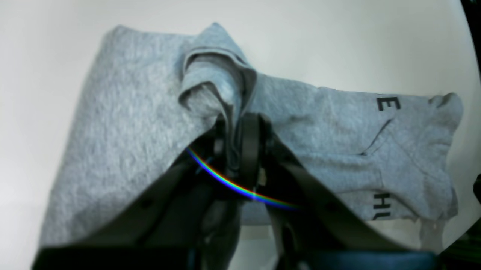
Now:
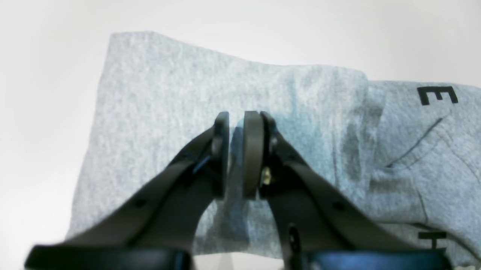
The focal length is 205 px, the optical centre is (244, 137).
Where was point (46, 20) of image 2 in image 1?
[95, 12]
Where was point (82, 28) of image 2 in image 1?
[135, 25]
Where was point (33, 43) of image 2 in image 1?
[87, 39]
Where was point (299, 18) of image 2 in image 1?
[311, 28]
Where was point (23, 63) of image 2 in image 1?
[82, 61]
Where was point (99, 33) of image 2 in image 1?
[152, 32]
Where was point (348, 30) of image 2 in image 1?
[343, 41]
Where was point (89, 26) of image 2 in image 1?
[141, 23]
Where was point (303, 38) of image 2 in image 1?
[315, 46]
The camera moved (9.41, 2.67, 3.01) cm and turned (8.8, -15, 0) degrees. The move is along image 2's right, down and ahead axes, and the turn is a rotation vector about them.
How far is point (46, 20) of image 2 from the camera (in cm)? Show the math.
Match in image 1: (95, 12)
Lens distortion: too large to triangulate
Estimated depth ≈ 16.6 cm
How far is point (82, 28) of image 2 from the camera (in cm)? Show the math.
Match in image 1: (135, 25)
Lens distortion: small
Without the rotation = (135, 25) rotated by (-8.8, 15, 0) degrees = (201, 71)
Parallax in x = 201 - 82 = 119 px
Pixels from centre = 201 - 244 = -43 px
Depth = (focal length · move right - pixels from centre · move ahead) / parallax = (205 · 9.41 - (-43) · 3.01) / 119 = (1929.05 - (-129.43)) / 119 = 2058.48 / 119 = 17.3 cm
